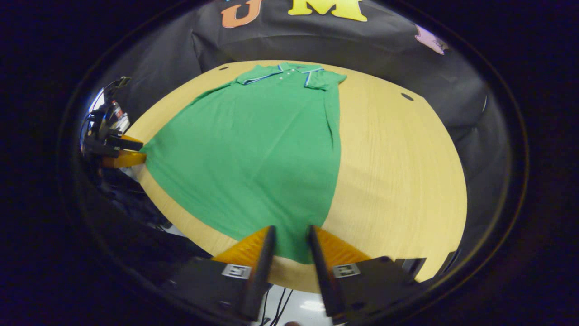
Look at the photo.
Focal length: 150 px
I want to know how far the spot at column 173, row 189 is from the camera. Approx. 16.7 cm.
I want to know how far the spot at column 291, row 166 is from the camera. Approx. 18.4 cm.
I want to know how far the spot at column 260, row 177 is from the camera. Approx. 17.6 cm.
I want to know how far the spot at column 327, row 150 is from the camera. Approx. 19.7 cm.
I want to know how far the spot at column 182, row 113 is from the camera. Approx. 28.0 cm.
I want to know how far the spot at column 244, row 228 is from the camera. Approx. 14.1 cm.
